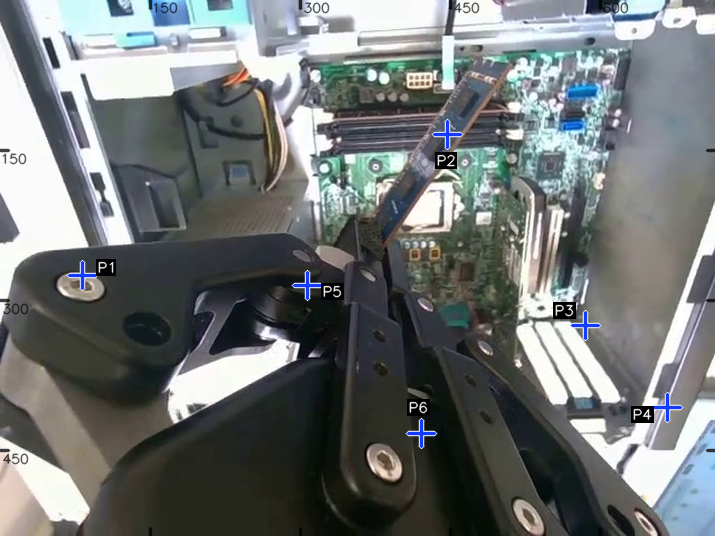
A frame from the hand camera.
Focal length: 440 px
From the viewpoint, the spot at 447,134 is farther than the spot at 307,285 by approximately 3.3 centimetres.
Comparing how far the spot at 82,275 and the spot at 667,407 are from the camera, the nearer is the spot at 82,275.
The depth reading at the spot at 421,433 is 8.0 centimetres.
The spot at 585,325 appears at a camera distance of 42.5 centimetres.
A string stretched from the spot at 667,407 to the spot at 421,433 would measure 29.0 centimetres.
